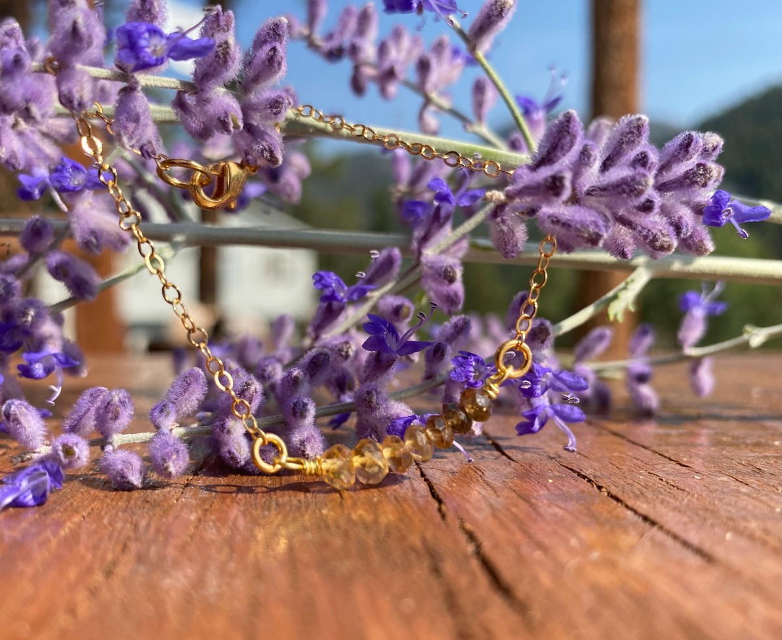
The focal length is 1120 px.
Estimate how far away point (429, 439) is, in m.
0.12
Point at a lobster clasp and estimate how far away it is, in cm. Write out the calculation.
Pixel: (210, 179)
Endpoints: (157, 172), (243, 187)
Span in the image = √((243 − 157)² + (187 − 172)²) = 87 px
Real span ≈ 1.0 cm
Distance = focal length × real span / span in the image = 1120 × 1.0 / 87 = 12.9 cm
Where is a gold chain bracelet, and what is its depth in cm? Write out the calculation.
Pixel: (337, 455)
Endpoints: (72, 114), (470, 427)
Span in the image = √((470 − 72)² + (427 − 114)²) = 506 px
Real span ≈ 5.8 cm
Distance = focal length × real span / span in the image = 1120 × 5.8 / 506 = 12.8 cm
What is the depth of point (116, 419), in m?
0.12
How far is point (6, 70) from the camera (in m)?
0.12
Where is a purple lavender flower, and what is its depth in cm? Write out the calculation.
Pixel: (156, 46)
Endpoints: (117, 46), (214, 46)
Span in the image = 214 − 117 = 97 px
Real span ≈ 1.0 cm
Distance = focal length × real span / span in the image = 1120 × 1.0 / 97 = 11.5 cm
